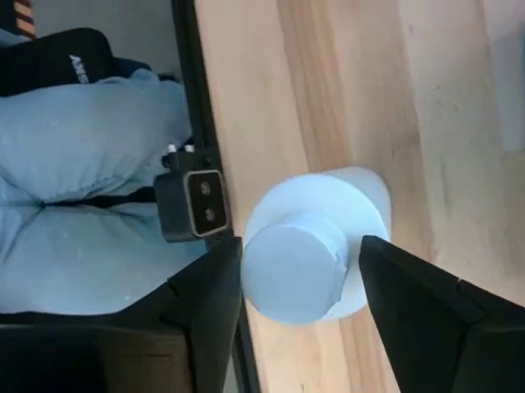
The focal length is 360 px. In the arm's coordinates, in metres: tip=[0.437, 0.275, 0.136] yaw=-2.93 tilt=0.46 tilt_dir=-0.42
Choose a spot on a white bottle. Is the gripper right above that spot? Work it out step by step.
White bottle: at (312, 257)
Where the gripper would land: (311, 254)
Gap right in the picture ≈ 0.004 m
Gap up in the picture ≈ 0.003 m
Picture right, in the arm's axes = (cos(yaw), sin(yaw)) = (cos(-2.93), sin(-2.93)) = (-0.978, -0.210)
Picture up, in the arm's axes = (-sin(yaw), cos(yaw)) = (0.210, -0.978)
Move = gap right * picture right + gap up * picture up = 0.004 * (-0.978, -0.210) + 0.003 * (0.210, -0.978) = (-0.003, -0.004) m
Target = tip + move = (0.437, 0.275) + (-0.003, -0.004) = (0.434, 0.271) m
Distance to move = sqrt((-0.003)^2 + (-0.004)^2) = 0.005 m
Lined up (within 0.02 m)? 0.005 < 0.02, so yes
